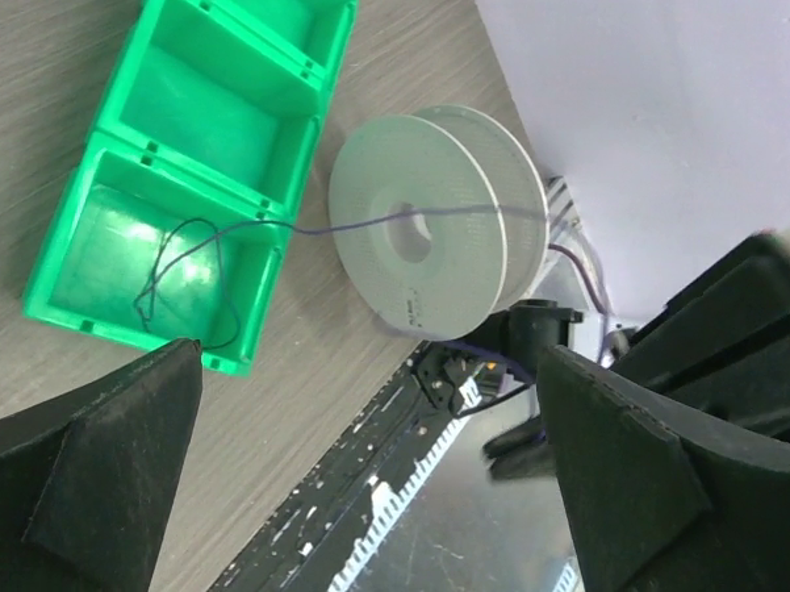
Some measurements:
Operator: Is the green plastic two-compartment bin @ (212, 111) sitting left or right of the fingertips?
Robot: Measured against the claw, the green plastic two-compartment bin @ (212, 111) lies left.
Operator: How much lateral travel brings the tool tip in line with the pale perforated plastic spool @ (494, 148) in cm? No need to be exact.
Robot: The left/right gap between the gripper fingers and the pale perforated plastic spool @ (494, 148) measures 10 cm right.
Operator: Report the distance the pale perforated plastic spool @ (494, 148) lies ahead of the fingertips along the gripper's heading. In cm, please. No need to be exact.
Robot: Measured along the approach axis, the fingertips are short of the pale perforated plastic spool @ (494, 148) by 31 cm.
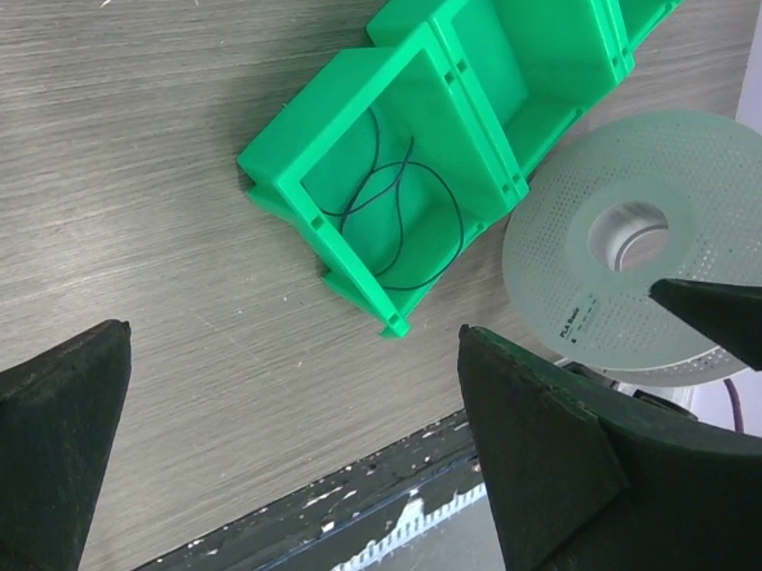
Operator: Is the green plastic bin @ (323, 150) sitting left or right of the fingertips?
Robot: Measured against the claw, the green plastic bin @ (323, 150) lies right.
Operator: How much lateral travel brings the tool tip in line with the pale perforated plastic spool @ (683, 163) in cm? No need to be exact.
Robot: The left/right gap between the gripper fingers and the pale perforated plastic spool @ (683, 163) measures 26 cm right.
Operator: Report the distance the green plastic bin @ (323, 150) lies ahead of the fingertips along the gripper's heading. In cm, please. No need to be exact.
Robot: Measured along the approach axis, the fingertips are short of the green plastic bin @ (323, 150) by 14 cm.
